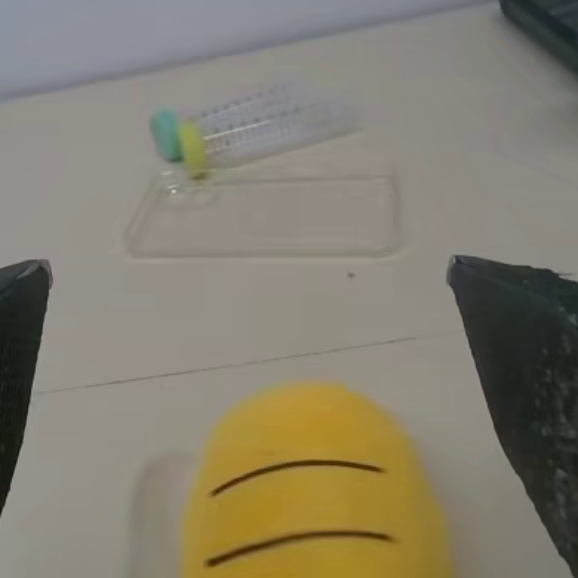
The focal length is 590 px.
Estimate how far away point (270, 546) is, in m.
0.142
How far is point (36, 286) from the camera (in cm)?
9.5
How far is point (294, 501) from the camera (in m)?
0.151
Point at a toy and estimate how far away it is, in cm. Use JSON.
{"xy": [314, 480], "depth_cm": 15.6}
